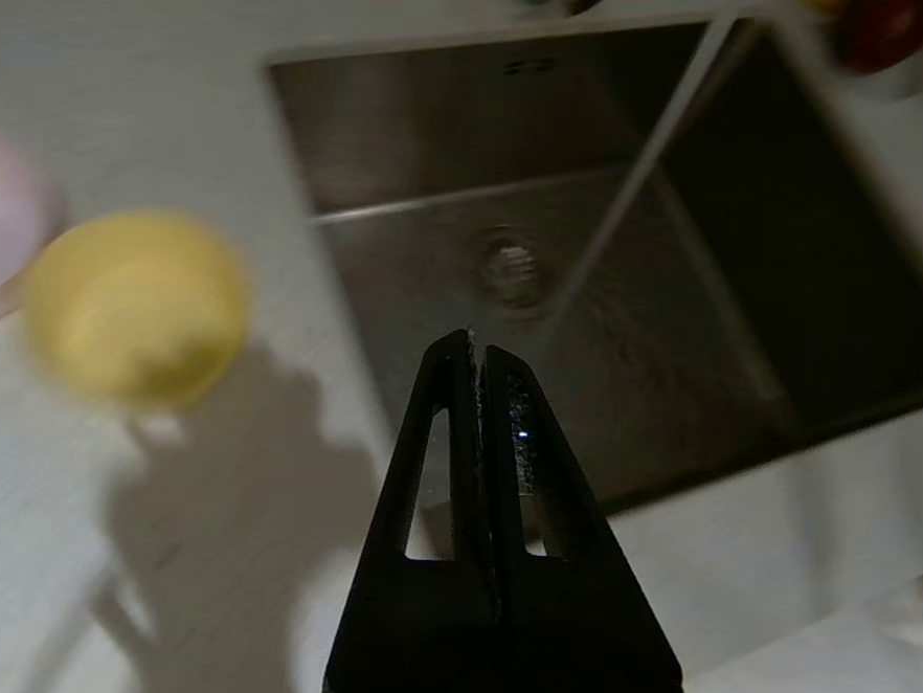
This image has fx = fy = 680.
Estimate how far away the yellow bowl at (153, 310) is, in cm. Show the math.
Physical span ≈ 13.0 cm
Endpoints: (25, 310), (248, 310)
Apparent span = 248 − 25 = 223 px
Depth = focal length × physical span ÷ apparent span = 680 × 13.0 ÷ 223 = 39.6 cm
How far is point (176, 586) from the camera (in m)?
0.364
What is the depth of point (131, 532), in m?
0.371
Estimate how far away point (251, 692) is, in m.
0.351
